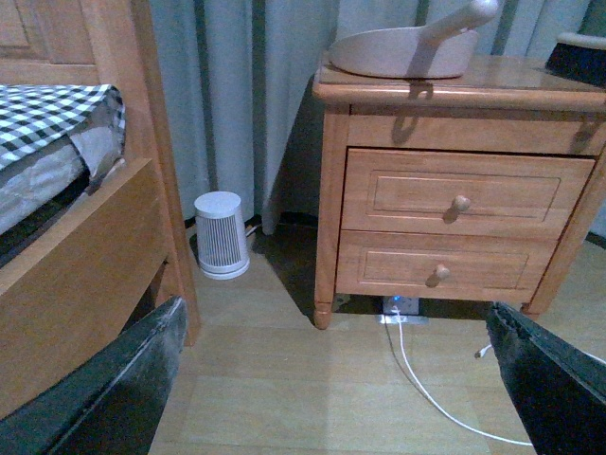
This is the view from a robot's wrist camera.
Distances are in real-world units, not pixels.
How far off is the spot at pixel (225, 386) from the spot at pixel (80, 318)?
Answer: roughly 14.6 inches
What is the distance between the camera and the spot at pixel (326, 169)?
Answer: roughly 24.2 inches
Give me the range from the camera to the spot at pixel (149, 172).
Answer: roughly 21.6 inches
